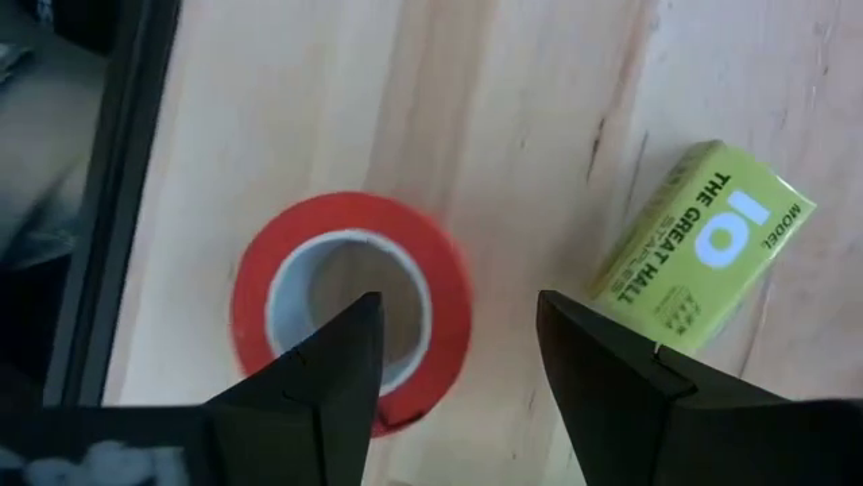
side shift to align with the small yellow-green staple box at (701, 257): 5.4 centimetres to the right
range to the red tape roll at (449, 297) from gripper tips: 1.1 centimetres
